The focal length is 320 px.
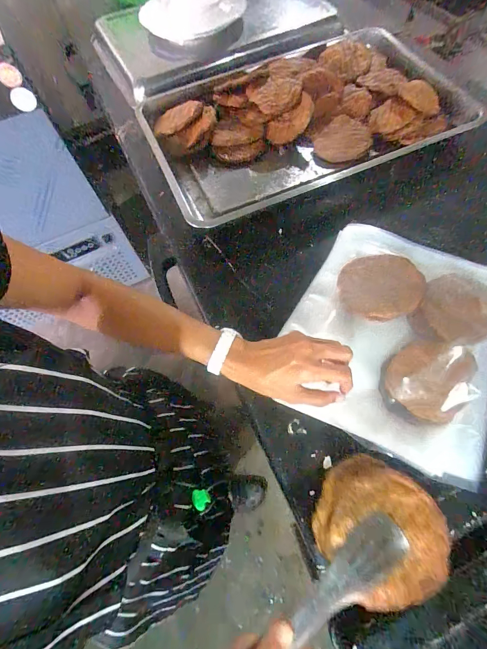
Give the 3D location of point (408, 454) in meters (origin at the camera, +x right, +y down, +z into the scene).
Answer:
(0.199, 0.156, 0.373)

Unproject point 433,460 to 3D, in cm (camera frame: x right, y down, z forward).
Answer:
(22.8, 16.1, 36.9)

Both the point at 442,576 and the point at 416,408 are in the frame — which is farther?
the point at 416,408

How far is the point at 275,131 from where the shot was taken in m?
0.632

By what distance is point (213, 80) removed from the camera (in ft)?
2.133

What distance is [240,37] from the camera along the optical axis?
28.81 inches

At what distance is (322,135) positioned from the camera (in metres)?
0.605

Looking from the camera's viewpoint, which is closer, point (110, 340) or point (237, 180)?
point (110, 340)

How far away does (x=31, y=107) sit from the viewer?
2.598 feet

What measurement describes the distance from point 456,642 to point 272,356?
0.348 m

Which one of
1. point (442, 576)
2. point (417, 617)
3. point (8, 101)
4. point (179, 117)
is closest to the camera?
point (442, 576)

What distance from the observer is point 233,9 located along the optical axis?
0.749 m

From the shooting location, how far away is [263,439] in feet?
1.388

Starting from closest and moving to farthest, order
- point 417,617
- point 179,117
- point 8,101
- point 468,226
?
point 417,617 → point 468,226 → point 179,117 → point 8,101

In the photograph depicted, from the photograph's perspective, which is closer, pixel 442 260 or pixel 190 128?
pixel 442 260

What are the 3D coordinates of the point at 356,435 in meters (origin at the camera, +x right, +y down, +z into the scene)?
(0.143, 0.140, 0.396)

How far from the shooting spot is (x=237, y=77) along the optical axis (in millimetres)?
664

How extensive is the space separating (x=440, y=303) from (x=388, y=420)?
0.175 metres

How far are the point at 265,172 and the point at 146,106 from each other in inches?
12.23

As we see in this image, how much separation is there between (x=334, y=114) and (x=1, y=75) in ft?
2.417

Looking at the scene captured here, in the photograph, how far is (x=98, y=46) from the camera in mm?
837

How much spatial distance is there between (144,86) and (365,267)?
68.6 cm

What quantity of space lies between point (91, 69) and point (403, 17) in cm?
184.6
